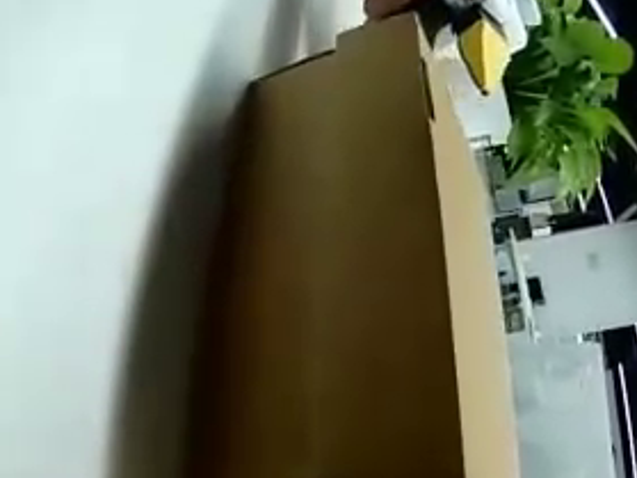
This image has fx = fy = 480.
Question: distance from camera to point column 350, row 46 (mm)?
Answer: That's 211 mm.

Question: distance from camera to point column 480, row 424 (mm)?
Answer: That's 125 mm.

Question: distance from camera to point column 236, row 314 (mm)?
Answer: That's 167 mm.

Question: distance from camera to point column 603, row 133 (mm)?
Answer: That's 616 mm.

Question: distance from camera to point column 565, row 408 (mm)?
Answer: That's 973 mm.

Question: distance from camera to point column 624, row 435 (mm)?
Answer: That's 4306 mm.

